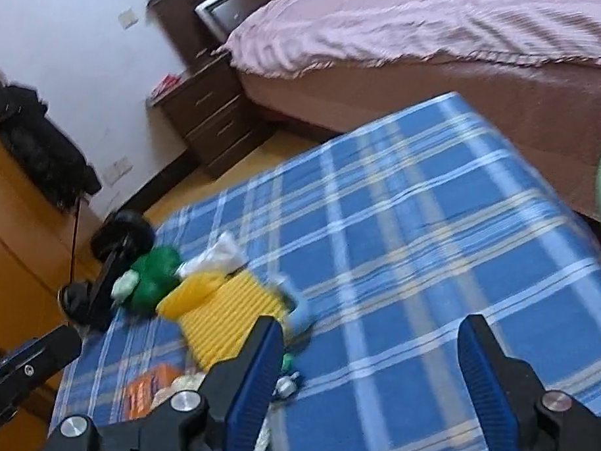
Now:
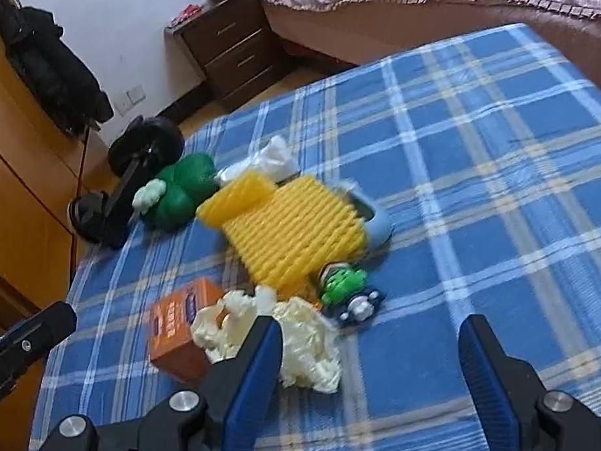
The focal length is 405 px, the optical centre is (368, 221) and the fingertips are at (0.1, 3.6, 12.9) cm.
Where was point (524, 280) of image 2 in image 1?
[419, 359]
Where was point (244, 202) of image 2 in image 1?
[193, 299]
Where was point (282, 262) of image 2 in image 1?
[221, 351]
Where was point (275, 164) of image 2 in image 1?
[224, 258]
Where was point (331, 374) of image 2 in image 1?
[262, 440]
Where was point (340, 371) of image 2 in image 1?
[269, 438]
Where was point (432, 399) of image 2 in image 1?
out of view
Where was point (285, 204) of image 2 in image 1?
[226, 299]
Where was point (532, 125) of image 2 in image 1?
[444, 206]
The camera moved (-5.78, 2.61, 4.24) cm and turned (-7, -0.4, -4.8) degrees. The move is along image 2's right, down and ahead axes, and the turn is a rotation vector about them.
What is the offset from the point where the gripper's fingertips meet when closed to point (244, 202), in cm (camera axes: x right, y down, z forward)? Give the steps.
In image 1: (193, 299)
Lens distortion: too large to triangulate
Depth by eye ~ 26.0 cm
Right of the camera ~ -8.3 cm
Down from the camera ~ -1.3 cm
From the fingertips = (right, down, depth) - fingertips = (-8.3, -1.3, 26.0) - (0.1, 3.6, 12.9) = (-8.4, -4.9, 13.1) cm
Between the fingers? no
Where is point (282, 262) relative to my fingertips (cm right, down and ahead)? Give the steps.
In image 1: (221, 351)
Lens distortion: too large to triangulate
Depth by eye ~ 22.5 cm
Right of the camera = (x - centre x) * depth / focal length = (282 - 368) * 22.5 / 405 = -4.8 cm
Down from the camera = (y - centre y) * depth / focal length = (262 - 221) * 22.5 / 405 = 2.3 cm
From the fingertips = (right, down, depth) - fingertips = (-4.8, 2.3, 22.5) - (0.1, 3.6, 12.9) = (-4.9, -1.3, 9.6) cm
Between the fingers? no
